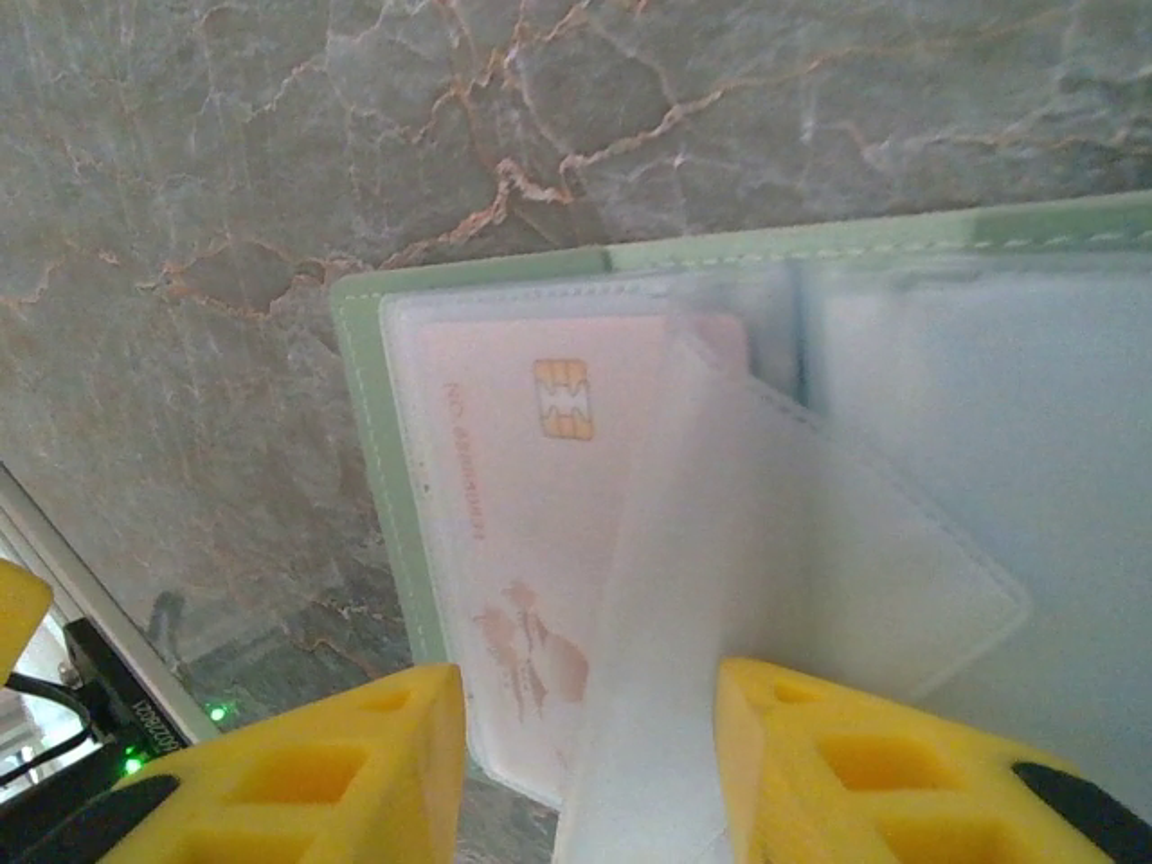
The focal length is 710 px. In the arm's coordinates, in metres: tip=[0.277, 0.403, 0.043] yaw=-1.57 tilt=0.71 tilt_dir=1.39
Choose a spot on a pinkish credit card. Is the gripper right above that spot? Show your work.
Pinkish credit card: at (524, 522)
Going straight down, the gripper lands at: (644, 643)
Offset right in the image ≈ -0.026 m
Offset up in the image ≈ 0.010 m
Image right, in the arm's axes = (cos(yaw), sin(yaw)) = (cos(-1.57), sin(-1.57)) = (0.001, -1.000)
Image up, in the arm's axes = (-sin(yaw), cos(yaw)) = (1.000, 0.001)
Move = offset right × image right + offset up × image up = -0.026 × (0.001, -1.000) + 0.010 × (1.000, 0.001) = (0.010, 0.026) m
Target = tip + move = (0.277, 0.403) + (0.010, 0.026) = (0.287, 0.429) m
Distance to move = √(0.010² + 0.026²) = 0.028 m
Lined up (within 0.02 m)? 0.028 ≥ 0.02, so no
